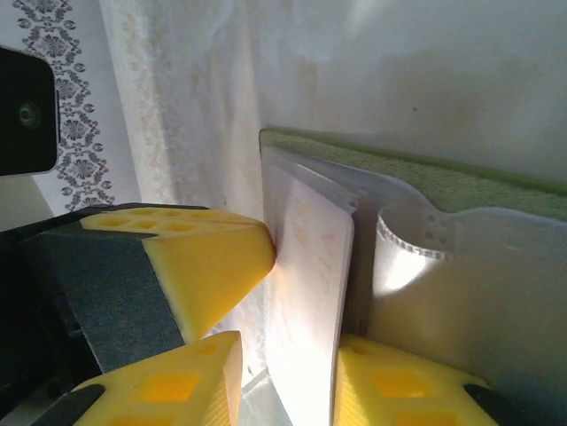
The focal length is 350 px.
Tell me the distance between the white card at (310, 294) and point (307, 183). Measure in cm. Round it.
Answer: 3 cm
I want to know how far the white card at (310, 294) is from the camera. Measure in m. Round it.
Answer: 0.10 m
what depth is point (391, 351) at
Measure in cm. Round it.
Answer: 8 cm
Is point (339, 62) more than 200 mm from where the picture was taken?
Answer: no
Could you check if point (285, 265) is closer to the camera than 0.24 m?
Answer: yes
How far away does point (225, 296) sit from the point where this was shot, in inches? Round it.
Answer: 4 in
